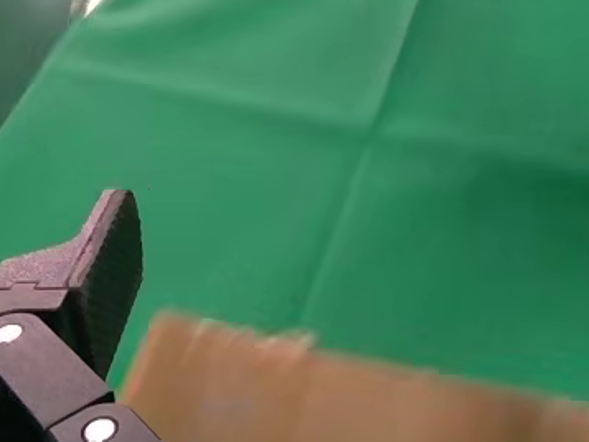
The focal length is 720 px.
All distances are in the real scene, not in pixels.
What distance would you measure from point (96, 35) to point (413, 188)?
331 millimetres

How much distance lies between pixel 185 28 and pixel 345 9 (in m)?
0.151

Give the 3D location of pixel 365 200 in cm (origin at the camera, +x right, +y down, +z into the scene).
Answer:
(5.6, -1.7, 56.6)

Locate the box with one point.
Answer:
[362,429]

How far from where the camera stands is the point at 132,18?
67.4 centimetres

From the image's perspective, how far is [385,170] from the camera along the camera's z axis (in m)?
0.579

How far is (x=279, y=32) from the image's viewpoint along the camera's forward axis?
65.6cm

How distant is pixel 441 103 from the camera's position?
1.993 ft

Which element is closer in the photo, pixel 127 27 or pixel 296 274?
pixel 296 274

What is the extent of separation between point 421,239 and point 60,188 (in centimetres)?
29.1

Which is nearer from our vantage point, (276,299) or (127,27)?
(276,299)

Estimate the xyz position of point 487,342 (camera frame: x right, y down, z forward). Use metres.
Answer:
(0.136, 0.085, 0.507)

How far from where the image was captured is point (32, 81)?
64.4cm

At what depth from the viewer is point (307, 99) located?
0.617 m

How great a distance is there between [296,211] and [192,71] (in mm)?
173

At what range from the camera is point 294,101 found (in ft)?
2.021

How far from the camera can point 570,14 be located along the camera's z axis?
0.643 metres
